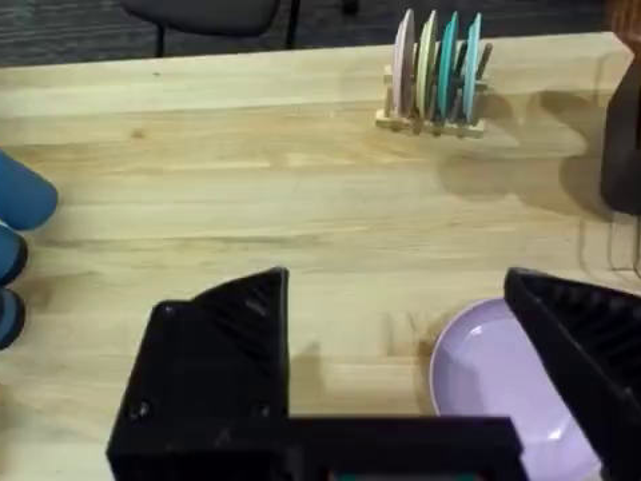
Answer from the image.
### Find the depth of the surface at (182, 68). Roughly is fine.
67 cm

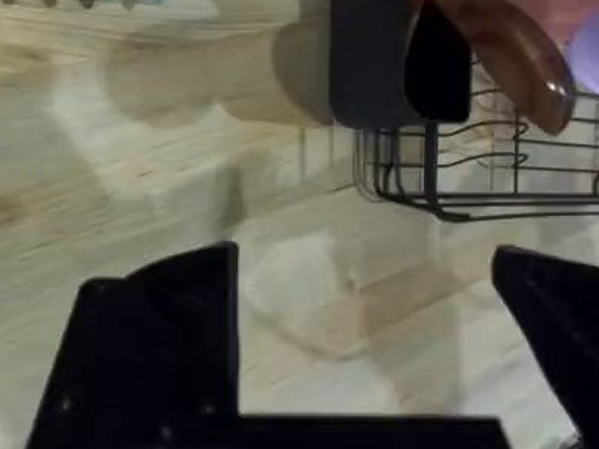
### Find the depth of the surface at (86, 114). Roughly is fine.
37 cm

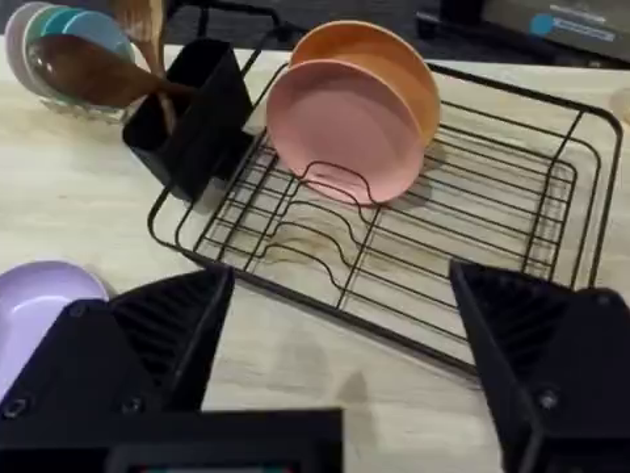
### Find the depth of the surface at (462, 163). Roughly is fine.
57 cm

